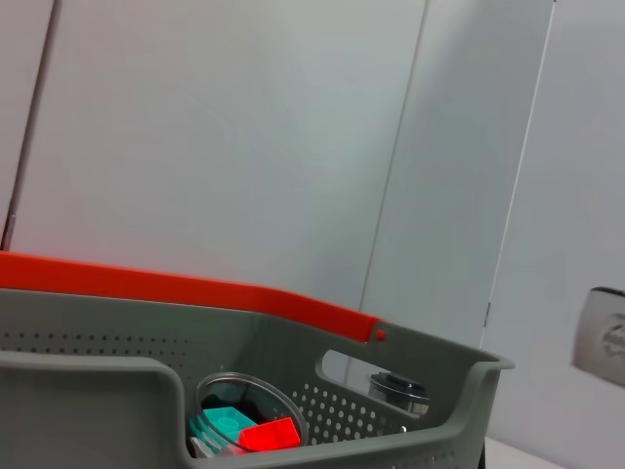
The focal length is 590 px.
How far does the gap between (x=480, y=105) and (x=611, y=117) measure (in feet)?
0.751

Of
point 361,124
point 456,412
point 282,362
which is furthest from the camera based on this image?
point 361,124

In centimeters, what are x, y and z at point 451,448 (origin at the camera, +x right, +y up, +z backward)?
(8.2, -12.0, -34.1)

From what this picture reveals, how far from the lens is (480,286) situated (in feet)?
3.149

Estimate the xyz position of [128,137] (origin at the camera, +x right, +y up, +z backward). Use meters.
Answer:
(-0.135, 0.077, -0.454)

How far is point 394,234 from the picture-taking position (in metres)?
0.737

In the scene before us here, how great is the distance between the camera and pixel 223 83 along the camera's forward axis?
510 millimetres

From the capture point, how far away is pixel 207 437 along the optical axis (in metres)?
0.339

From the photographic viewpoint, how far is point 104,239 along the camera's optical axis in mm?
453

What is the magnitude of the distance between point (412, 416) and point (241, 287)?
0.183 metres

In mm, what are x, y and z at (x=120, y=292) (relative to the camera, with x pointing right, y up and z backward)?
(-141, -41, -454)

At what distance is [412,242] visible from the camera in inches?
30.50

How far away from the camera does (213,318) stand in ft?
1.681

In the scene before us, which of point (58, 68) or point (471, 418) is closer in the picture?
point (471, 418)

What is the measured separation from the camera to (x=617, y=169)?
2.968 feet

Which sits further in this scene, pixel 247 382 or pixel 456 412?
pixel 247 382

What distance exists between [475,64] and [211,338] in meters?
0.545

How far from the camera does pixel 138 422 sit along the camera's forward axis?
0.625 feet

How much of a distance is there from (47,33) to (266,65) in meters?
0.196

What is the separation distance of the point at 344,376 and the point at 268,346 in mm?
191

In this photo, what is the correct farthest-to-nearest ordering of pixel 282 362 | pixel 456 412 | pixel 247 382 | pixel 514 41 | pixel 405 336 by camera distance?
pixel 514 41, pixel 282 362, pixel 405 336, pixel 247 382, pixel 456 412

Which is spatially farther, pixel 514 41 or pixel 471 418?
pixel 514 41

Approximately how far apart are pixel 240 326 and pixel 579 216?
25.04 inches
